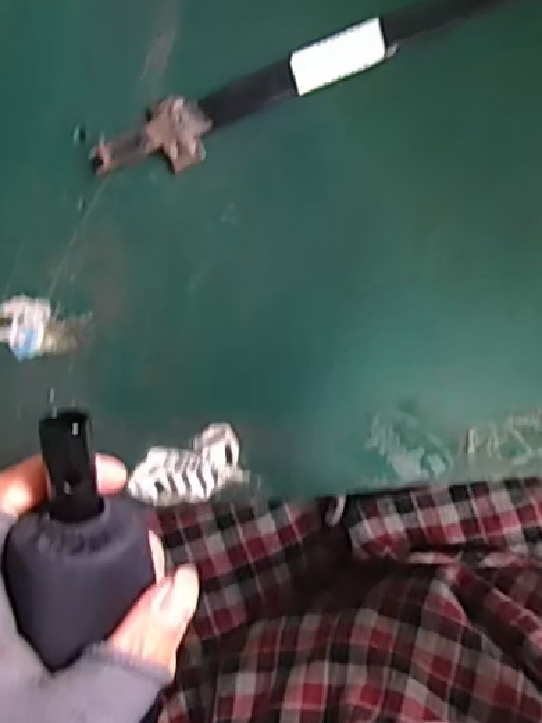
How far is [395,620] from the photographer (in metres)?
0.376

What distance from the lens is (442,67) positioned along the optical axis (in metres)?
0.277

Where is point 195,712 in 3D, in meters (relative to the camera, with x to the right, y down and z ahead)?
(-0.038, 0.173, 0.393)

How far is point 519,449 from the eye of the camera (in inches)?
11.17

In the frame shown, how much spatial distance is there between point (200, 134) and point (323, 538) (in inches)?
9.48

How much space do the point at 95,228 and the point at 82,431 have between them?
8.5cm

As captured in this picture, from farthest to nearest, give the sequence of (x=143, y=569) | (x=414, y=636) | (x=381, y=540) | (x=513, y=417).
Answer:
(x=381, y=540) > (x=414, y=636) > (x=513, y=417) > (x=143, y=569)

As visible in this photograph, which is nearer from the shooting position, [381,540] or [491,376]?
[491,376]

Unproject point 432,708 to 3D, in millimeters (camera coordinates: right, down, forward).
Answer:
(69, 147, 342)

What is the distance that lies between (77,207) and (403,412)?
0.462 feet

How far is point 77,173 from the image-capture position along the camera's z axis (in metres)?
0.288

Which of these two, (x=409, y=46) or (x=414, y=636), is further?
(x=414, y=636)

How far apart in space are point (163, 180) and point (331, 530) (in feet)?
0.754

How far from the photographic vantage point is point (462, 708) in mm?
347

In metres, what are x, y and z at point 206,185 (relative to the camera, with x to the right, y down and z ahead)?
(-0.023, -0.064, 0.285)

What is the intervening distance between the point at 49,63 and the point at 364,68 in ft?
0.379

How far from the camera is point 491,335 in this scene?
0.284 m

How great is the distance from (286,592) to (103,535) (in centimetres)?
20.4

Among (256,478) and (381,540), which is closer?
(256,478)

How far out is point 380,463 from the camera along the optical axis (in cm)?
28.6

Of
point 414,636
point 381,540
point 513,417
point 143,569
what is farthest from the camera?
point 381,540

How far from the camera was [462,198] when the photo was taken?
0.280 metres

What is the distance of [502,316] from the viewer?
0.284 m
